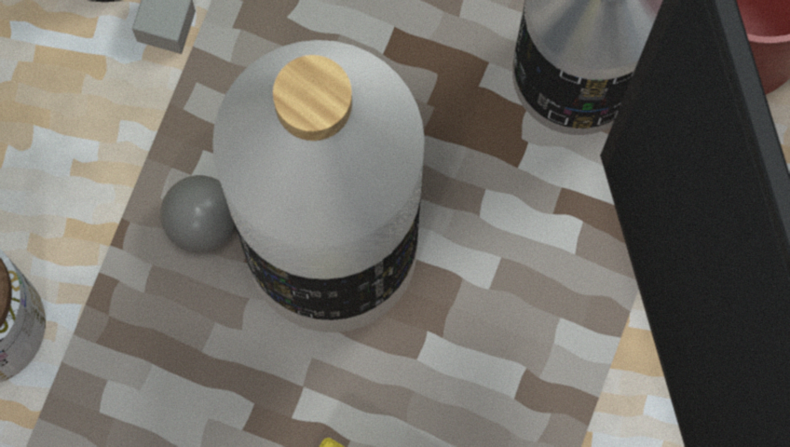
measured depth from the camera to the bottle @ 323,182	34.7 inches
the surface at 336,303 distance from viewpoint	41.4 inches
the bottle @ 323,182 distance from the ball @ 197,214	9.5 inches
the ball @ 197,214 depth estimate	43.8 inches
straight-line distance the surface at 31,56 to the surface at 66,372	6.7 inches
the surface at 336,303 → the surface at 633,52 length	7.2 inches
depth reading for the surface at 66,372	44.7 inches
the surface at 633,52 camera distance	40.6 inches
